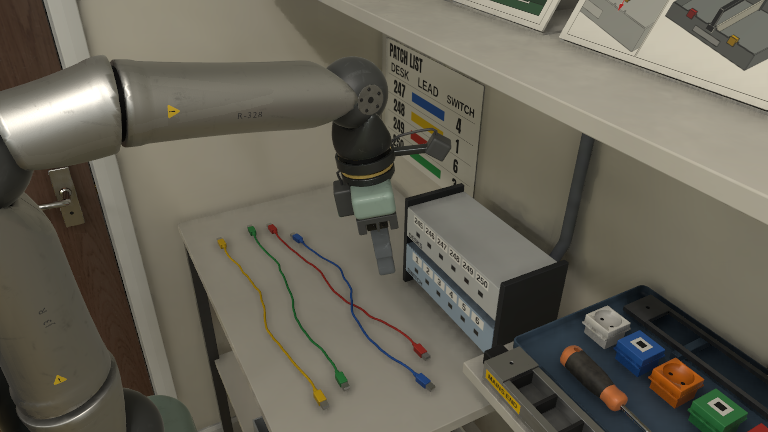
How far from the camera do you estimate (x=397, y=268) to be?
135.4 cm

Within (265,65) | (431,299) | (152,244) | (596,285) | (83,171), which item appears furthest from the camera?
(152,244)

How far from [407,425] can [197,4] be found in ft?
3.221

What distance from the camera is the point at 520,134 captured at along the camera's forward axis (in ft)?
3.817

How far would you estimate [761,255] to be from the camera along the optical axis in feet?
2.585

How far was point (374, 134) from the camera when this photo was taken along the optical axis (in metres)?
0.640

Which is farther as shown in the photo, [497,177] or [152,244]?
[152,244]

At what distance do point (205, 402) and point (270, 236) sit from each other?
729 mm

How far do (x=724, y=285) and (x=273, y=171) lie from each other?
1.103 m

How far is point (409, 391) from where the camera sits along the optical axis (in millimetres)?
1048

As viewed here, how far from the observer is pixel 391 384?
1061 millimetres

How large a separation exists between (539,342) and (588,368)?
94 mm

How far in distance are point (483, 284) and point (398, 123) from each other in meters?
0.687

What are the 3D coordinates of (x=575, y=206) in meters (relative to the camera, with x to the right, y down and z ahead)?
(0.336, -0.017, 1.044)

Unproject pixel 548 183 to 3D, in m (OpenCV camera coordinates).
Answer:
(0.312, -0.062, 1.126)

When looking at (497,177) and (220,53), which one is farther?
(220,53)

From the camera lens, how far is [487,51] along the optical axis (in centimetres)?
67.2

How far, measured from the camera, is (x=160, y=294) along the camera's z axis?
1606 mm

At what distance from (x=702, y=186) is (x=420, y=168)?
1120 millimetres

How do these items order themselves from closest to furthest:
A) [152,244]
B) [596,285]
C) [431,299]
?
[596,285], [431,299], [152,244]

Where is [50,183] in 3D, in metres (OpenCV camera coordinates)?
(-0.750, -0.073, 1.336)

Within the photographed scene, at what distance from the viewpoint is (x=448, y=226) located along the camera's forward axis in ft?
3.758

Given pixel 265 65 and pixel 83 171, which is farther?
pixel 83 171
